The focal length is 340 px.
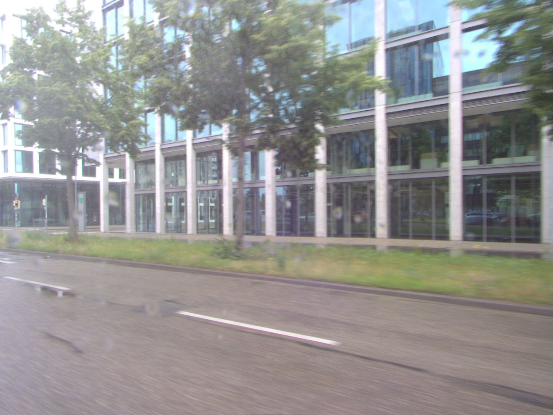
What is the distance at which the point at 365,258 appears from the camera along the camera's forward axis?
11.5 m

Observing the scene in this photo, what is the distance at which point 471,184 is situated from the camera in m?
18.8

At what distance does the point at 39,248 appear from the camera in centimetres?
1431

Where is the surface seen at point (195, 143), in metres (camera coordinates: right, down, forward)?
(-6.48, -4.91, 26.97)

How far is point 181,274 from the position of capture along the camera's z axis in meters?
8.98

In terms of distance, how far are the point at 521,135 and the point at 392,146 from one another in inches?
455

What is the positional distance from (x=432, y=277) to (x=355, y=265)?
2.18m

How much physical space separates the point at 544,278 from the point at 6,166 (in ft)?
188

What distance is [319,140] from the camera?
36.5ft

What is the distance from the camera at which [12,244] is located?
15643 mm

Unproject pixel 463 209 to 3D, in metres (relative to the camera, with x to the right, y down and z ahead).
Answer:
(10.34, 0.10, 18.97)

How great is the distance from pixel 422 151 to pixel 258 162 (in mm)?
13597

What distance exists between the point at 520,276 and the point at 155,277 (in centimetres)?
886

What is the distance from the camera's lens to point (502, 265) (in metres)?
9.59

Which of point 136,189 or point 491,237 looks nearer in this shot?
point 491,237

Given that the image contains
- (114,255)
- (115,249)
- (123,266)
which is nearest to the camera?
(123,266)

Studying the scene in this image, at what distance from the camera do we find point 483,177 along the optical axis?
60.6 ft

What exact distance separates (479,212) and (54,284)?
19.5 metres

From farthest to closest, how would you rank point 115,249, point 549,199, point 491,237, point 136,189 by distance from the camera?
1. point 136,189
2. point 491,237
3. point 549,199
4. point 115,249

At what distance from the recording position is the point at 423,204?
1998 centimetres

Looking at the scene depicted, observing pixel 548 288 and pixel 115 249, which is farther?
pixel 115 249

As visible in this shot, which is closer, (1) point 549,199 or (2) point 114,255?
(2) point 114,255

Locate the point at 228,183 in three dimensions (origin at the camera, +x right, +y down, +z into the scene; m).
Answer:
(-3.51, -1.73, 25.03)
